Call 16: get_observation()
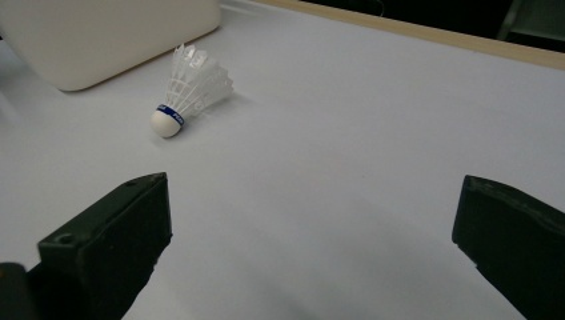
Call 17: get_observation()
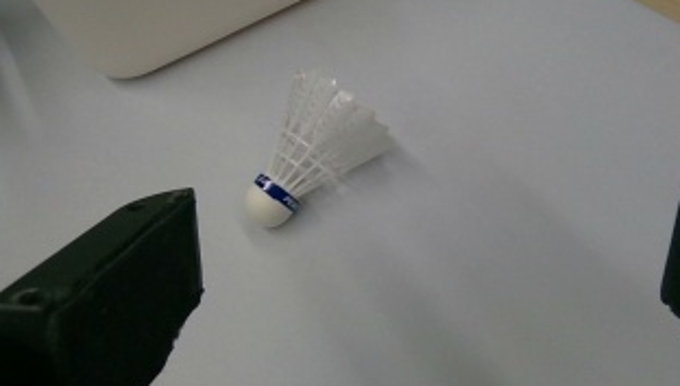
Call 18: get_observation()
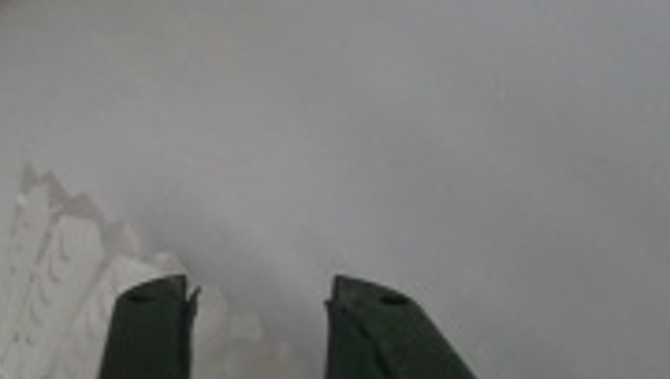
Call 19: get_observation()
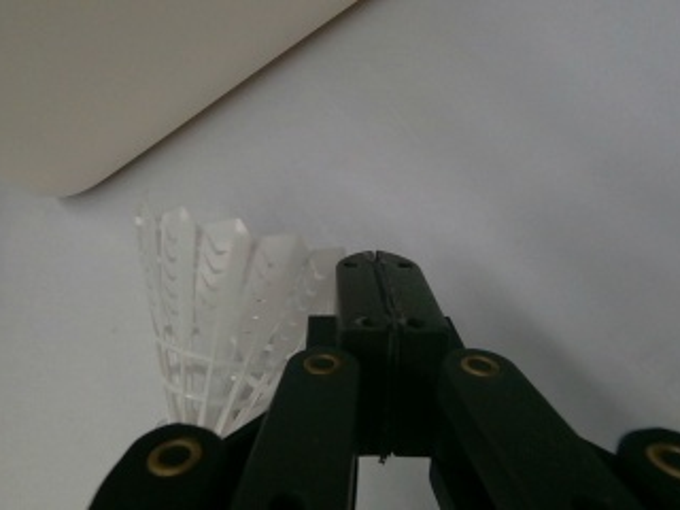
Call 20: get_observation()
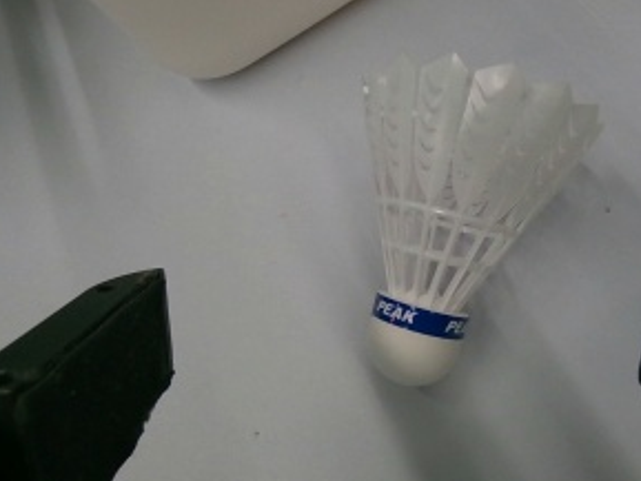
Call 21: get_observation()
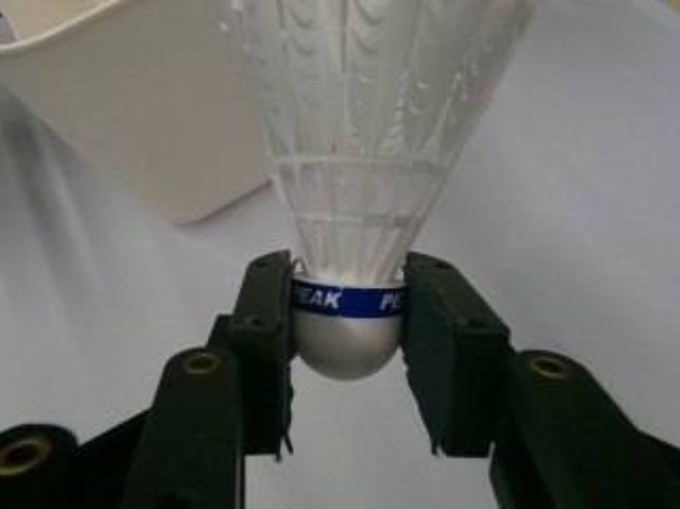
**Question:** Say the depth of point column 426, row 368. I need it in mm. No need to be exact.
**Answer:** 83 mm

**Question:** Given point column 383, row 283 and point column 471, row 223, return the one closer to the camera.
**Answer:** Point column 383, row 283

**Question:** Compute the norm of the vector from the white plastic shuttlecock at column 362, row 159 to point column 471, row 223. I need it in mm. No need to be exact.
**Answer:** 201 mm

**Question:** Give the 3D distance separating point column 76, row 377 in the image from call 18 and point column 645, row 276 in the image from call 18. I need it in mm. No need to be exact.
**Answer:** 117 mm

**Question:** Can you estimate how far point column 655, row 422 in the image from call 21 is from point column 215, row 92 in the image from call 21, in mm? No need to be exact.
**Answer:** 240 mm

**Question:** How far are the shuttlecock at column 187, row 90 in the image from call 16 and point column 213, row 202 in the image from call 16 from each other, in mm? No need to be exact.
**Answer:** 111 mm

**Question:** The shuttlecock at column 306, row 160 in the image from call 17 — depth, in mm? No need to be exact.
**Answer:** 239 mm

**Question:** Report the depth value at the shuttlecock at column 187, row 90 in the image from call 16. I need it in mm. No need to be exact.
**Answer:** 257 mm

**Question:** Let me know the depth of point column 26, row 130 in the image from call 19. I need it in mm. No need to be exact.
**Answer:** 158 mm

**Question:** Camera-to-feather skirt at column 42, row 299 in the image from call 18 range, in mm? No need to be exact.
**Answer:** 108 mm

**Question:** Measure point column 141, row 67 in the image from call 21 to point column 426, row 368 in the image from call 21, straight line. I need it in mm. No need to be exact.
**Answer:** 147 mm

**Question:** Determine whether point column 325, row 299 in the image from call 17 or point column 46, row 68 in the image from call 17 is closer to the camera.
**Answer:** Point column 325, row 299 in the image from call 17

